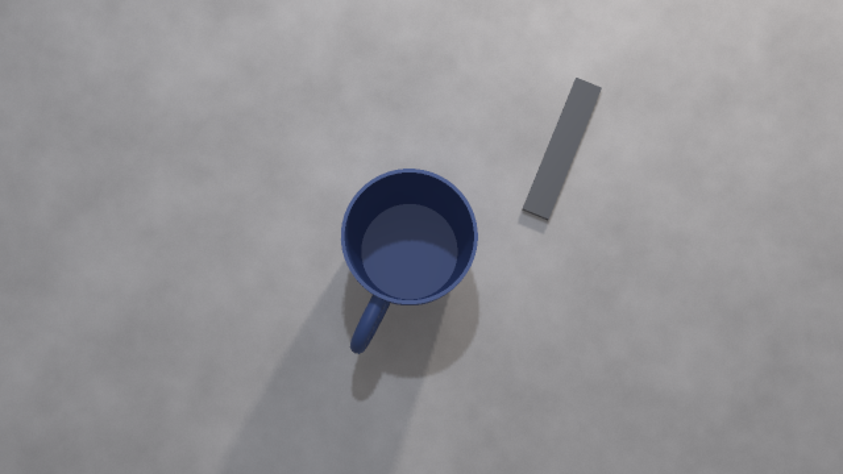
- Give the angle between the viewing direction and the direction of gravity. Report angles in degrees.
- 8 degrees.
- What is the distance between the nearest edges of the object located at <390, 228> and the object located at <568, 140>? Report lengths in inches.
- 2 inches.
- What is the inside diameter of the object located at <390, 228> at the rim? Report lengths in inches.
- 3 inches.
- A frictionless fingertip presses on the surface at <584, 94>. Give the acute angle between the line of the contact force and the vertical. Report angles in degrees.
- 0 degrees.
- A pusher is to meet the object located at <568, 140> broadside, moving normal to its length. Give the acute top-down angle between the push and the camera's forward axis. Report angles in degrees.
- 68 degrees.
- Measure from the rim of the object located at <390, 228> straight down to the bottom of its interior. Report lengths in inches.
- 3 inches.
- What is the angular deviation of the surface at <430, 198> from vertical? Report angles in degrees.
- 7 degrees.
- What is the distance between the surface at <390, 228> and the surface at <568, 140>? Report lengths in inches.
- 5 inches.
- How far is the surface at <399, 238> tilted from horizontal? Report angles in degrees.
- 0 degrees.
